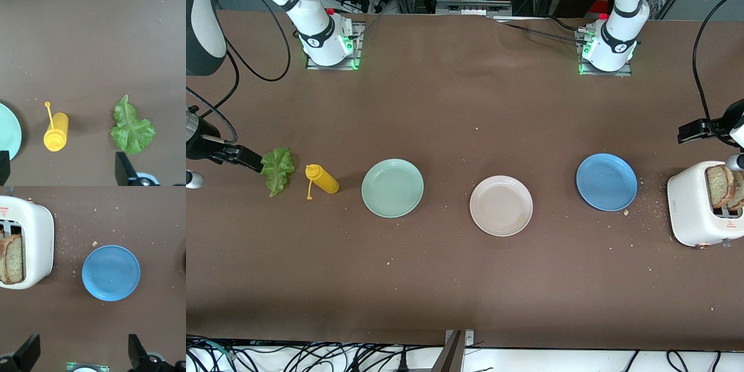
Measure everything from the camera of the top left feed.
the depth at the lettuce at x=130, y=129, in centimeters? 51.3 centimetres from the camera.
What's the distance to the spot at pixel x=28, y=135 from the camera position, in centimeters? Roughly 50.3 centimetres from the viewpoint.
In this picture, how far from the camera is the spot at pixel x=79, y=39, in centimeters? The spot at pixel x=79, y=39 sits about 47.5 centimetres away.
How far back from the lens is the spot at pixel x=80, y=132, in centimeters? Somewhere near 51.6 centimetres.
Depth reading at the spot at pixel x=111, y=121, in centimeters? I'd say 51.9 centimetres.
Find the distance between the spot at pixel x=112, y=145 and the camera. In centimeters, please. It's roughly 53.0 centimetres from the lens.
